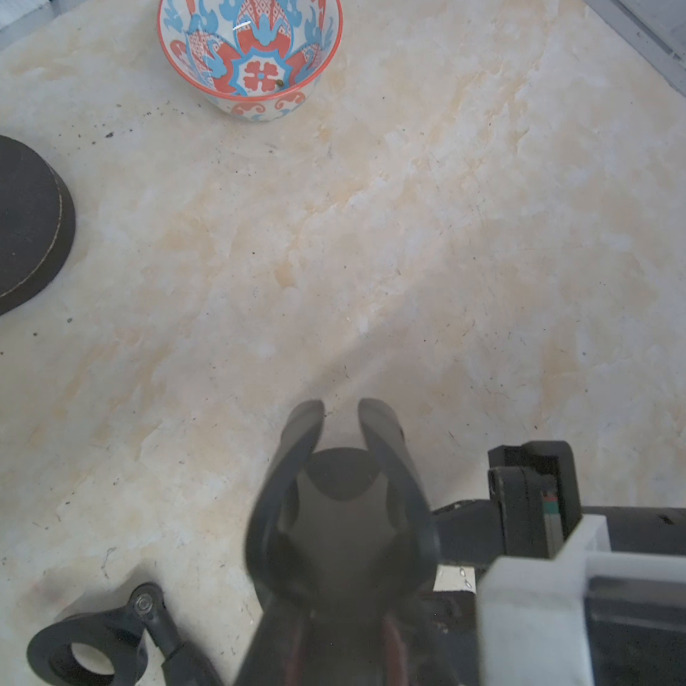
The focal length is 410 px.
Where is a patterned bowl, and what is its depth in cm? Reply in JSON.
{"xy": [251, 25], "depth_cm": 30.8}
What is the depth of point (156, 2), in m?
0.333
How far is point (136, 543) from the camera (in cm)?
24.9
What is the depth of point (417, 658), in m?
0.063
